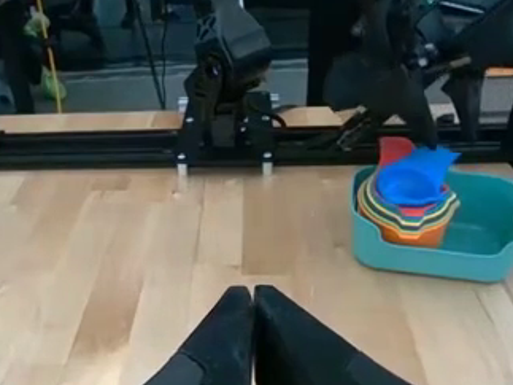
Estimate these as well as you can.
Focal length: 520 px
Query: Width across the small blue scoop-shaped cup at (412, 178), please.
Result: 0.055 metres
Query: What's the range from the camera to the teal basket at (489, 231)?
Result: 0.511 metres
